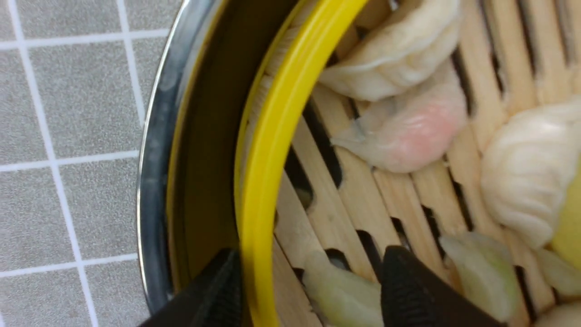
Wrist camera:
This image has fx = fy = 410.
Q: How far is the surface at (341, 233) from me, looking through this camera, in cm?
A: Roughly 15 cm from the viewpoint.
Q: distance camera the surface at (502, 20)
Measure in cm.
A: 14 cm, roughly.
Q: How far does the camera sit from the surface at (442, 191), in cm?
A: Somewhere near 15 cm.
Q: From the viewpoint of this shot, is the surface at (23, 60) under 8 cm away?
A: No
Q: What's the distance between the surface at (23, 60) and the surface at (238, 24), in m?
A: Close to 0.10 m.
